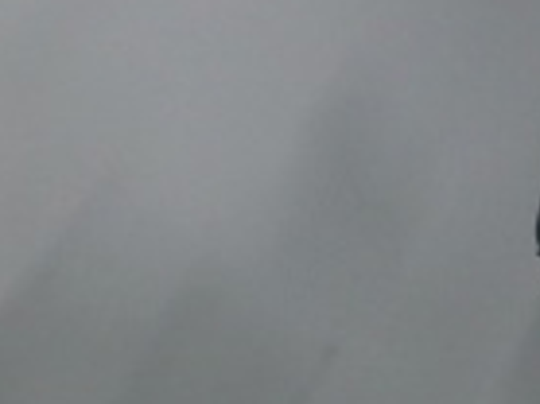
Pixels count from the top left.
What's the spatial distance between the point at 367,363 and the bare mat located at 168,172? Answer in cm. approximately 4.5 centimetres
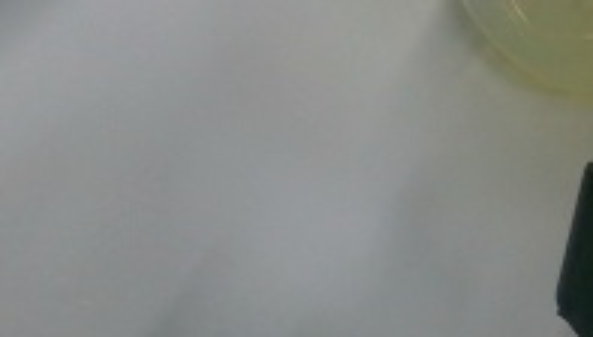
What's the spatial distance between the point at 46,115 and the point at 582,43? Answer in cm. approximately 13.8 centimetres
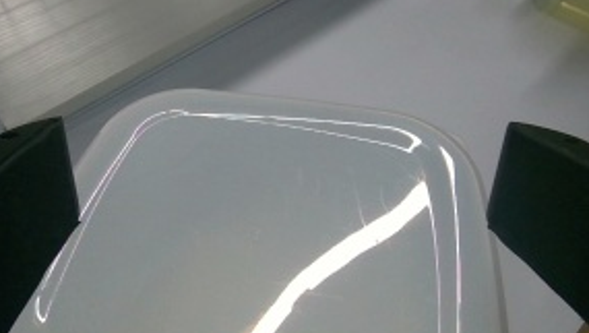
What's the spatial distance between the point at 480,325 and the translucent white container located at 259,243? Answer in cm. approximately 9.0 centimetres
